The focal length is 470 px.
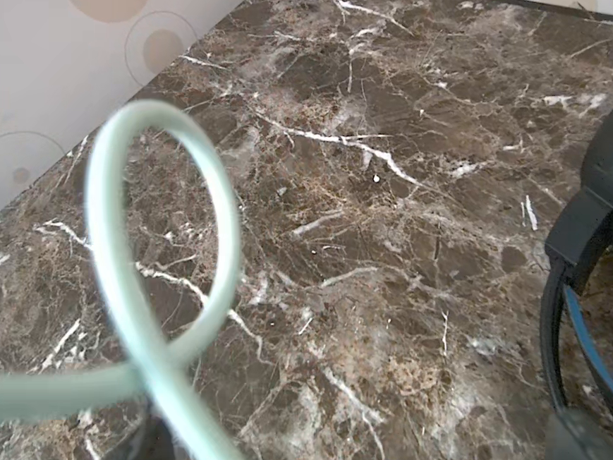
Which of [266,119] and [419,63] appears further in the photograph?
[266,119]

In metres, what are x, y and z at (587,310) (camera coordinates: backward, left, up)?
(-0.258, -0.159, -0.043)

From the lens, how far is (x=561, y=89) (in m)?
0.342

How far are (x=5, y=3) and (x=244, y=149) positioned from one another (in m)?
0.319

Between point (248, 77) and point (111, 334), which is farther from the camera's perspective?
point (248, 77)

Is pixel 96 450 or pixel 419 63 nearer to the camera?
pixel 96 450

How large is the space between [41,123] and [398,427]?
54.7 centimetres

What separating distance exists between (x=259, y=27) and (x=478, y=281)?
16.34 inches

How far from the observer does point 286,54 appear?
0.513 metres

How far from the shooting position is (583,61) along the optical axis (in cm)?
34.6

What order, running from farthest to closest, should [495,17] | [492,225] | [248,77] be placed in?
[248,77]
[495,17]
[492,225]

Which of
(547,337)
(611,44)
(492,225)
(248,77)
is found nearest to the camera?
(547,337)

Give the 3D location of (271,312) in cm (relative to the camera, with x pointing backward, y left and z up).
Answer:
(-34.7, 2.2, -5.2)

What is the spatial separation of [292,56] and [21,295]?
329mm

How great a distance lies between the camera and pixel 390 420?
277 mm

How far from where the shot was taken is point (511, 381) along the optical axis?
259 mm

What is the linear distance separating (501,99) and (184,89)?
1.175 ft

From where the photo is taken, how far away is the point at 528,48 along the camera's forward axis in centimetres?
37.6

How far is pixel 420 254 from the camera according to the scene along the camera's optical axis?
32.0 cm

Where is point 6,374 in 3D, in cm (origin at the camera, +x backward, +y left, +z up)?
(-41.7, 22.9, -10.1)

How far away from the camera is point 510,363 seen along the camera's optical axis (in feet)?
0.864

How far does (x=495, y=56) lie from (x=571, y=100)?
0.269 ft

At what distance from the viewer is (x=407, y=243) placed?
32.9 cm
